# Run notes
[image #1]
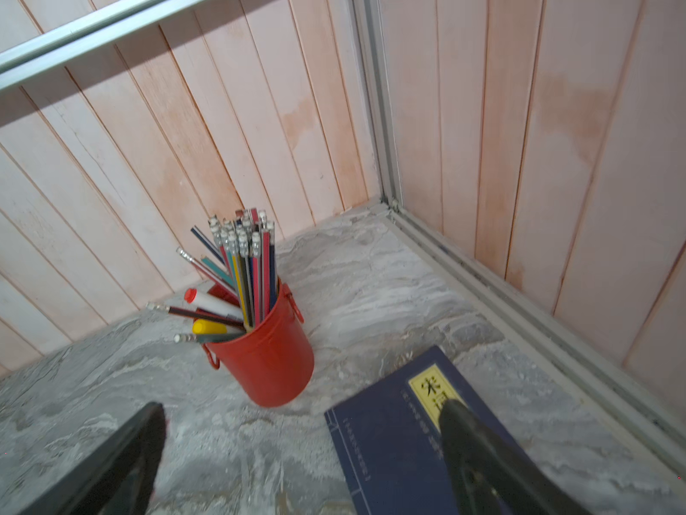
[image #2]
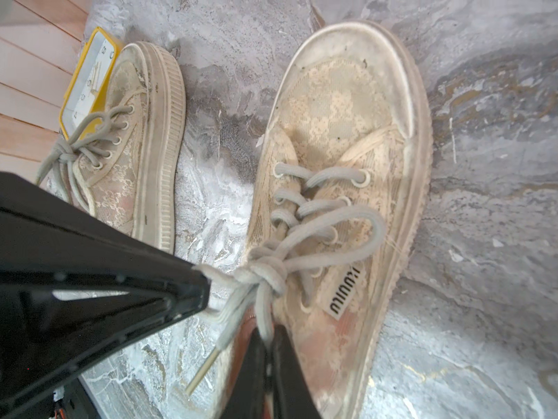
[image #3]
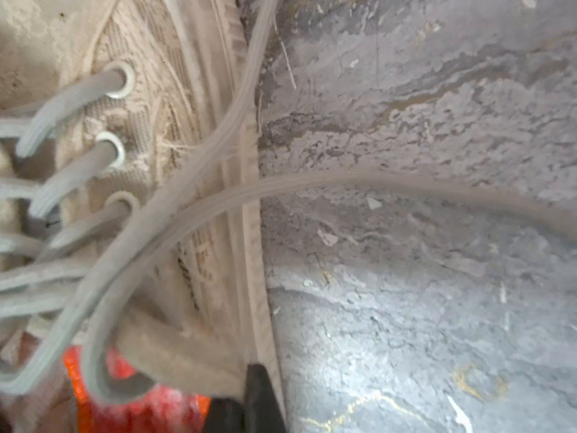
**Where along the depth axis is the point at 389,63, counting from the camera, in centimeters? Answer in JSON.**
{"answer_cm": 12.7}

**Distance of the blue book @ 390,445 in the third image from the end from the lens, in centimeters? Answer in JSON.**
{"answer_cm": 25.9}

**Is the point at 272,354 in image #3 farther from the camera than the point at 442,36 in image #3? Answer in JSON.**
{"answer": true}

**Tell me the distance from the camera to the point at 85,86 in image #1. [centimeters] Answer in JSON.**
{"answer_cm": 35.9}

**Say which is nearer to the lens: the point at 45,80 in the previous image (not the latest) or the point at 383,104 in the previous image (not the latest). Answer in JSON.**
{"answer": "point at 383,104 in the previous image (not the latest)"}

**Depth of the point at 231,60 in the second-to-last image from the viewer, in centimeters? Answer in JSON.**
{"answer_cm": 23.7}

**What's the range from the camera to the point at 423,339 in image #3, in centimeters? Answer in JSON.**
{"answer_cm": 14.3}

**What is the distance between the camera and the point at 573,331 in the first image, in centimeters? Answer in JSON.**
{"answer_cm": 34.0}

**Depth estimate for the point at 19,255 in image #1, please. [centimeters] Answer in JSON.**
{"answer_cm": 41.5}

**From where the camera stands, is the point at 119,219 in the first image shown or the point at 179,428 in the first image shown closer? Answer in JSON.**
{"answer": "point at 179,428 in the first image shown"}

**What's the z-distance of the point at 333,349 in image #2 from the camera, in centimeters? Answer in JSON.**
{"answer_cm": 10.3}

